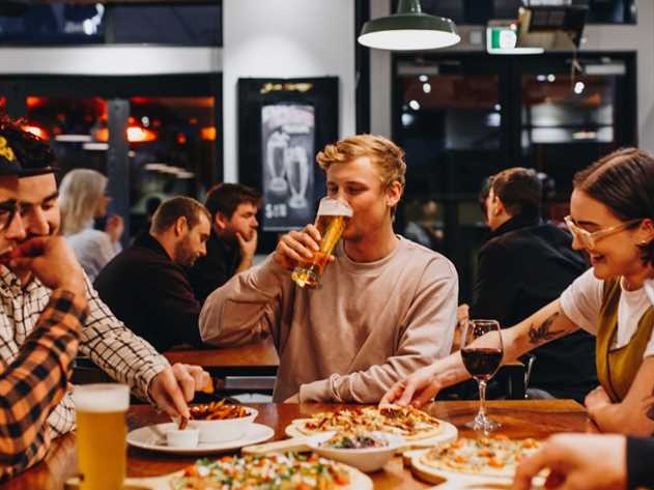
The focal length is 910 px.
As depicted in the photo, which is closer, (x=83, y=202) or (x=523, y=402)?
(x=523, y=402)

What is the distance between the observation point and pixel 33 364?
5.25 ft

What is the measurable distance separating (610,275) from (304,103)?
6.23m

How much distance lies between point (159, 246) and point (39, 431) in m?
2.85

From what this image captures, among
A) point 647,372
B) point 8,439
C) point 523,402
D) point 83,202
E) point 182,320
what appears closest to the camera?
point 8,439

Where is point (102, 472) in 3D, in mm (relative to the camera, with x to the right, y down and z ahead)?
(-372, 377, 1500)

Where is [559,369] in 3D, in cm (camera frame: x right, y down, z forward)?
(104, 56, 404)

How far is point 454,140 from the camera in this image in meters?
8.04

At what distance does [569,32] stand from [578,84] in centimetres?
186

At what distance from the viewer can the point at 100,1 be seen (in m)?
8.66

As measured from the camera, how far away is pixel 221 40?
8.66 meters

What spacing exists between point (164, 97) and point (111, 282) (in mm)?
4527

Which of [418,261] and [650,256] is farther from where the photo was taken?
[418,261]

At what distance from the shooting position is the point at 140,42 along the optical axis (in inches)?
342

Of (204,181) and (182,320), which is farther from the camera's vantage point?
(204,181)

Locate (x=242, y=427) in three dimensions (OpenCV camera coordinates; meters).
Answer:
(-0.19, 0.41, 2.03)

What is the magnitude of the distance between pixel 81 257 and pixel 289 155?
2.48 meters

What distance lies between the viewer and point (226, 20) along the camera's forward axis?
27.6 feet

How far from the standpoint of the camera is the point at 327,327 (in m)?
2.92

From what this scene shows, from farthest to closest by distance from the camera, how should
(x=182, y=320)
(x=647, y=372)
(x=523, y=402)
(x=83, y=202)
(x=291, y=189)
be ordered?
(x=291, y=189)
(x=83, y=202)
(x=182, y=320)
(x=523, y=402)
(x=647, y=372)

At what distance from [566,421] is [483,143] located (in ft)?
19.7

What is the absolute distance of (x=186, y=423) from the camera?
6.54ft

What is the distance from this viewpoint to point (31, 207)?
238 centimetres
